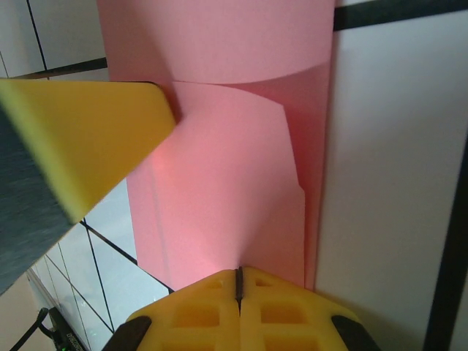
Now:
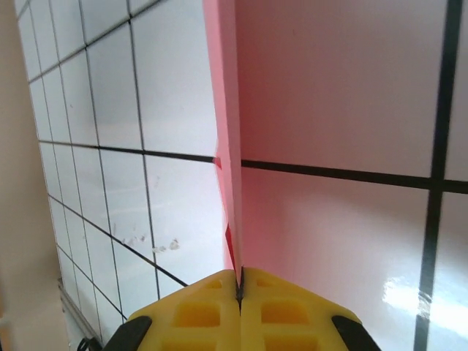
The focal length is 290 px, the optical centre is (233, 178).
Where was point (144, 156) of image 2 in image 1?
[49, 82]
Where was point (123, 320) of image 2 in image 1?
[74, 291]
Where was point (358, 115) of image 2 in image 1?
out of view
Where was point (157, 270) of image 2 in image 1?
[89, 234]
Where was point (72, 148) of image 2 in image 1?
out of view
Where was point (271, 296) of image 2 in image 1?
on the gripper
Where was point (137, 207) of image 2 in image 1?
hidden
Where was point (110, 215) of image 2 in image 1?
hidden
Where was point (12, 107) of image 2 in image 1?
out of view
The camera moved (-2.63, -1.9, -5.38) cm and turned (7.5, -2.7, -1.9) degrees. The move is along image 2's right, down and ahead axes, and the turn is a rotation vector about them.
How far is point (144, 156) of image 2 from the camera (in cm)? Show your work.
Match in image 1: (49, 82)
Lens distortion: small
Without the rotation = (49, 82) rotated by (-7.5, 2.7, 1.9) degrees = (76, 119)
Shift in x = 76 - 144 = -68 px
Pixels from centre = 76 - 233 = -157 px
Depth = (focal length * move right - pixels from centre * move ahead) / shift = (290 * (-2.63) - (-157) * (-5.38)) / (-68) = (-762.7 - 844.66) / (-68) = -1607.36 / (-68) = 23.6 cm
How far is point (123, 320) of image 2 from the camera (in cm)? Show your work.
Match in image 1: (74, 291)
Lens distortion: small
Without the rotation = (74, 291) rotated by (-7.5, 2.7, 1.9) degrees = (78, 328)
Shift in x = 78 - 123 = -45 px
Pixels from centre = 78 - 233 = -155 px
Depth = (focal length * move right - pixels from centre * move ahead) / shift = (290 * (-2.63) - (-155) * (-5.38)) / (-45) = (-762.7 - 833.9) / (-45) = -1596.6 / (-45) = 35.5 cm
